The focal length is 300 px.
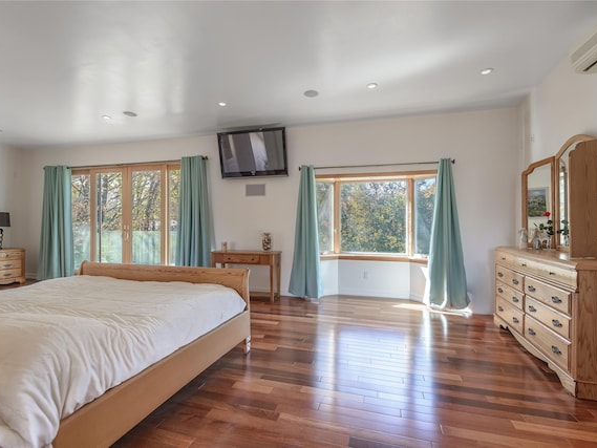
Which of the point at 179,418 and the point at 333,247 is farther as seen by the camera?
the point at 333,247

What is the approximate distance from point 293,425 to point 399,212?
373cm

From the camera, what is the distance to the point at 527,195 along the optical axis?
3594 millimetres

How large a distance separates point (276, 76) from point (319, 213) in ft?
7.77

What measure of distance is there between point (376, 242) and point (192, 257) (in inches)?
117

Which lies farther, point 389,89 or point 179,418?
point 389,89

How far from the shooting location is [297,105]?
12.6ft

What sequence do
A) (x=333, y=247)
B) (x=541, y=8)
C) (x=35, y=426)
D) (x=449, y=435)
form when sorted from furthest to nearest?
(x=333, y=247), (x=541, y=8), (x=449, y=435), (x=35, y=426)

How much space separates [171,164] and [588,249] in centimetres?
542

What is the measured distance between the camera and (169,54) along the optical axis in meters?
2.63

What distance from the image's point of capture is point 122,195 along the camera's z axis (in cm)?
552

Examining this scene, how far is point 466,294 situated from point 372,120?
2667 millimetres

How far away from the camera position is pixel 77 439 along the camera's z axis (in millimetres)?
1212

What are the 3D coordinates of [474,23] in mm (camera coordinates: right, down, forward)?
(1309, -1492, 2296)

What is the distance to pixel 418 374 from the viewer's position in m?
2.37

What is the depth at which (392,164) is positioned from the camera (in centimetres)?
431

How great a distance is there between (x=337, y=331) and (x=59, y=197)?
18.5ft

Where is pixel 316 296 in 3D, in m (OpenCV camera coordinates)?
(0.26, 1.07, 4.47)

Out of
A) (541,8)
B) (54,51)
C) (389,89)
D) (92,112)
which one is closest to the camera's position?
(541,8)

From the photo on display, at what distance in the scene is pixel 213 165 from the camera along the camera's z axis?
16.5ft

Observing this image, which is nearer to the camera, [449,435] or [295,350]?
[449,435]

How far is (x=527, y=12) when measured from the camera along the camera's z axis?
85.7 inches

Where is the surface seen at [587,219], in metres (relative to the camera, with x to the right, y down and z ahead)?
(2.21, -0.03, 2.39)
